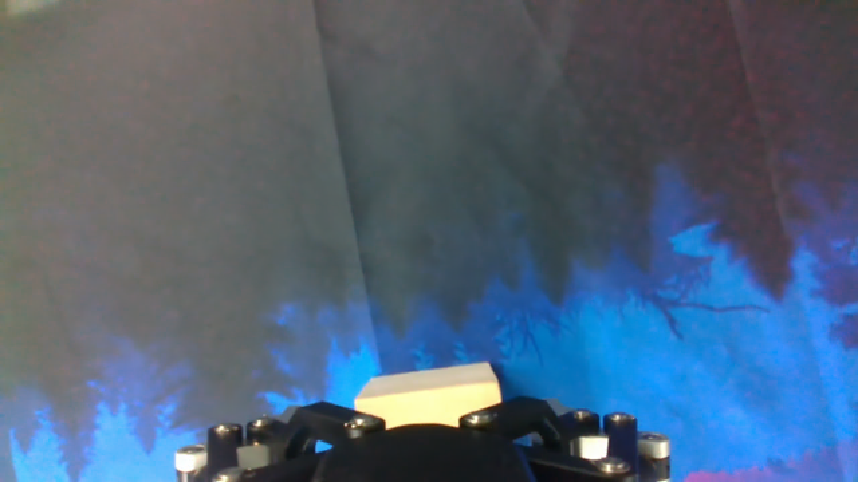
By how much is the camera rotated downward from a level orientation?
84°
